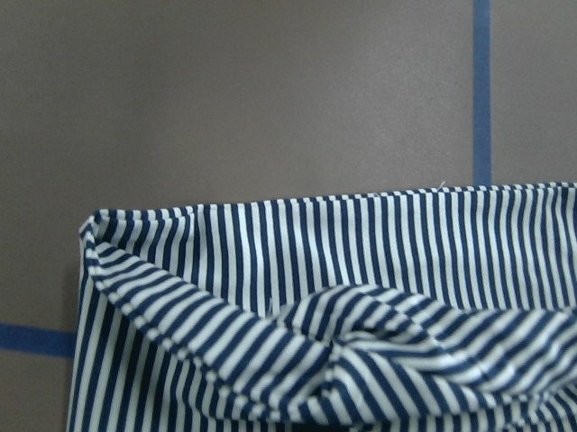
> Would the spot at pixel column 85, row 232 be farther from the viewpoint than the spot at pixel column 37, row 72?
no
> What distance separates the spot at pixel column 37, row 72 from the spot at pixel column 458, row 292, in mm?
approx. 230 millimeters
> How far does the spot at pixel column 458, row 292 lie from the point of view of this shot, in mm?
approx. 199 millimeters
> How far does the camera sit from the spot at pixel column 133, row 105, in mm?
approx. 206 millimeters
